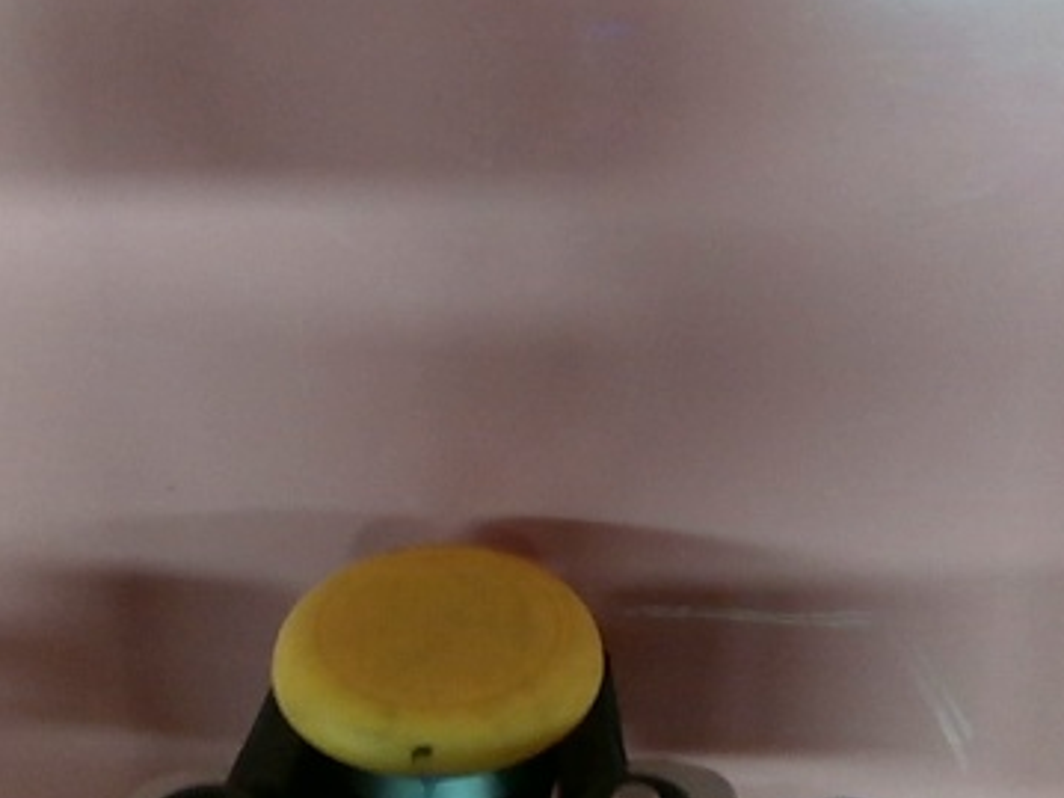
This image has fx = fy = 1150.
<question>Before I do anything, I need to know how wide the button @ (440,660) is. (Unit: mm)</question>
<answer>40 millimetres</answer>
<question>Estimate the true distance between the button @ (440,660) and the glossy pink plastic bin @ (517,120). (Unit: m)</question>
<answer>0.067 metres</answer>
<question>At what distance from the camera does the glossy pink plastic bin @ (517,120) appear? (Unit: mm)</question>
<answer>146 millimetres</answer>
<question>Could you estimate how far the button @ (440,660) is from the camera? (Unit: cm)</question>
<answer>13.7 centimetres</answer>
